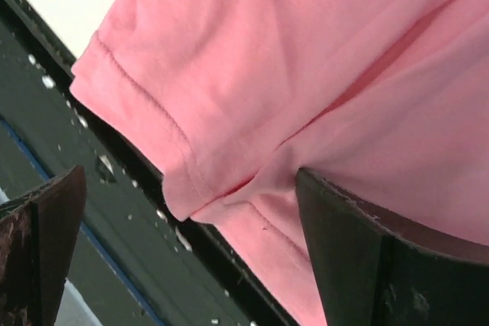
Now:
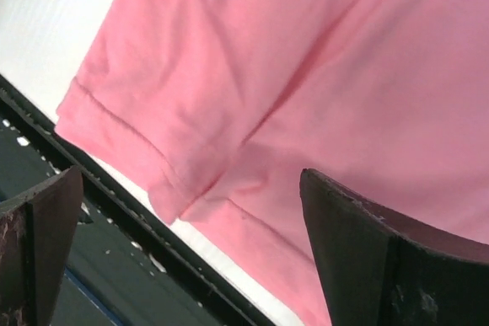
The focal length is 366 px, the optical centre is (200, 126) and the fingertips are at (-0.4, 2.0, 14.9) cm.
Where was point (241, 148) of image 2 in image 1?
[279, 148]
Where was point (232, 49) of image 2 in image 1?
[289, 21]
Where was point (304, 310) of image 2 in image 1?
out of view
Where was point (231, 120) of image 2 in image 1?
[273, 113]
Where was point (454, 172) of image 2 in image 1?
out of view
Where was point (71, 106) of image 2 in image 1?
[88, 65]
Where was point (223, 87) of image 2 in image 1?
[269, 68]
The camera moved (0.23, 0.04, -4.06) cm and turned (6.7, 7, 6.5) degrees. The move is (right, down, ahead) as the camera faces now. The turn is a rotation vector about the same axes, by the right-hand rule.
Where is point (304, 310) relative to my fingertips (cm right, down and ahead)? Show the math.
Same point in image 1: out of view, so can't triangulate
Estimated depth ≈ 20.0 cm
Right of the camera ≈ 5.8 cm
Down from the camera ≈ 10.2 cm
From the fingertips = (right, down, depth) − fingertips = (5.8, 10.2, 20.0) − (-0.4, 2.0, 14.9) = (6.2, 8.2, 5.1) cm
Between the fingers? no
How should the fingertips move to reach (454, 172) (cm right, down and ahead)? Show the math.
Same point in image 1: out of view, so can't triangulate
Estimated depth ≈ 15.6 cm
Right of the camera ≈ 11.0 cm
Down from the camera ≈ 2.0 cm
From the fingertips = (right, down, depth) − fingertips = (11.0, 2.0, 15.6) − (-0.4, 2.0, 14.9) = (11.4, 0.0, 0.7) cm
Between the fingers? no
